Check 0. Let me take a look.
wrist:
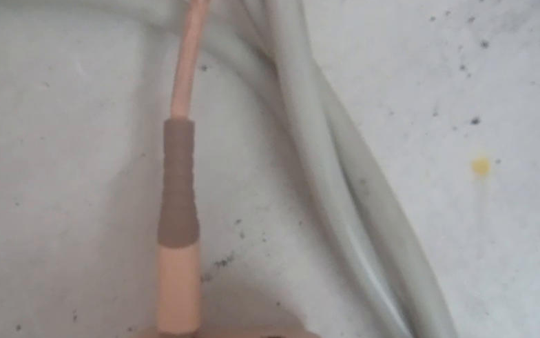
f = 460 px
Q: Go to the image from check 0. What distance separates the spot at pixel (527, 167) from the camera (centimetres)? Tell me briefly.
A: It's roughly 10.7 centimeters from the lens.
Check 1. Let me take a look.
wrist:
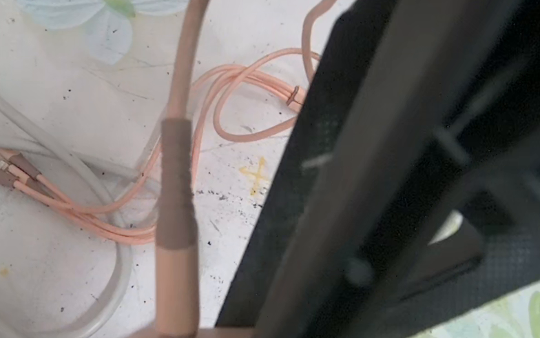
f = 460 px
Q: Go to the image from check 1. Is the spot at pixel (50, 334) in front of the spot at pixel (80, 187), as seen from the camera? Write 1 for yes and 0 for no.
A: 1
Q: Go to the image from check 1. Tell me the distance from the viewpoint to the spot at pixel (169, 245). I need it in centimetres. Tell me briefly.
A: Roughly 8.2 centimeters.
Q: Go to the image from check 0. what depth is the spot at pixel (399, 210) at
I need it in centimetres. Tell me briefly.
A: It's roughly 9.2 centimeters from the lens.
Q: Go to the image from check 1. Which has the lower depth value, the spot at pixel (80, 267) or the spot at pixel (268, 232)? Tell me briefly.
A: The spot at pixel (268, 232), by the look of it.
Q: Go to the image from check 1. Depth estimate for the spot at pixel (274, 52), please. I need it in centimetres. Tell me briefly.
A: The depth is 33.0 centimeters.
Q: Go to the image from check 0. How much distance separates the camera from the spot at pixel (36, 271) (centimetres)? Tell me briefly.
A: It's roughly 9.3 centimeters from the lens.
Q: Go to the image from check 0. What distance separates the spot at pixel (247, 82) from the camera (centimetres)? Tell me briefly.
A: Somewhere near 9.9 centimeters.
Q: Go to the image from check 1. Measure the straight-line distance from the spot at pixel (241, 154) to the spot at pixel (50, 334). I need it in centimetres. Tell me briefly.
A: That's roughly 14.3 centimeters.
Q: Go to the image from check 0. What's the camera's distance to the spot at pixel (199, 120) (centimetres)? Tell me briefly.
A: 9.8 centimeters.
